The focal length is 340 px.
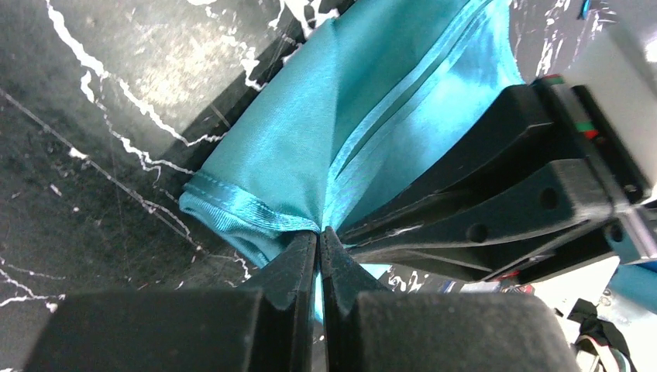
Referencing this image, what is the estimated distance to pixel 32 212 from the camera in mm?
98

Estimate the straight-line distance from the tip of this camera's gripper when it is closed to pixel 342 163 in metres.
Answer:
0.041

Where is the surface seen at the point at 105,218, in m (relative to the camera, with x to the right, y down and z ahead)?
(-0.073, 0.010, 0.112)

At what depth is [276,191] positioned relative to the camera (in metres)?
0.136

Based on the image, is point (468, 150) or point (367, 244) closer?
point (468, 150)

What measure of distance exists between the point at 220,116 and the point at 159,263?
63mm

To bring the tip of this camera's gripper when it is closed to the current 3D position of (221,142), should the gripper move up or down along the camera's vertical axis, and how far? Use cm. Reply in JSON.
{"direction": "up", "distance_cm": 3.6}

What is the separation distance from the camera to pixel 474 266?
17.3cm

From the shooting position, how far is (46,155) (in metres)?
0.095

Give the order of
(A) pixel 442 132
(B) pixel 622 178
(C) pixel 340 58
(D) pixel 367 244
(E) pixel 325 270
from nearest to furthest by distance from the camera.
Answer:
(E) pixel 325 270
(B) pixel 622 178
(C) pixel 340 58
(D) pixel 367 244
(A) pixel 442 132

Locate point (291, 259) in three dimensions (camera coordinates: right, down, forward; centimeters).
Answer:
(-0.9, 2.1, 10.0)

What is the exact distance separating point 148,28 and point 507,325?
11.5 cm

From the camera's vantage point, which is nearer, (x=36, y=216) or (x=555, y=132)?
(x=36, y=216)

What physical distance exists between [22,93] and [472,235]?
0.524 ft

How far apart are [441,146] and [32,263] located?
0.220 meters

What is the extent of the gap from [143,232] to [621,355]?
8.812 ft

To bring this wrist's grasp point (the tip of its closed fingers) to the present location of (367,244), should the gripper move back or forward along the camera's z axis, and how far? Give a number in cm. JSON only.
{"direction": "forward", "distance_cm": 3.2}

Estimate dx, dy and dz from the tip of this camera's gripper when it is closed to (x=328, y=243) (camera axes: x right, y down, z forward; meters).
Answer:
(0.005, 0.001, -0.032)

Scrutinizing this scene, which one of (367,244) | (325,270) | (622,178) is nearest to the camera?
(325,270)

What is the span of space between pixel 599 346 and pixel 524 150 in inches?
96.63

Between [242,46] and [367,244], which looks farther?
[367,244]

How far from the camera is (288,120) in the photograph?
0.136 meters

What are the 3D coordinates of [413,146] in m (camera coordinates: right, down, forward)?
(0.058, -0.027, 0.213)

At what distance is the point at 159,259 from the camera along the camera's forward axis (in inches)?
5.16

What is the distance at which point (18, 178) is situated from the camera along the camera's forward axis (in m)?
0.092

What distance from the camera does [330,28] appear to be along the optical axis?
0.139 m

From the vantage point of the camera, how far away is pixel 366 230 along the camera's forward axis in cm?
18.3
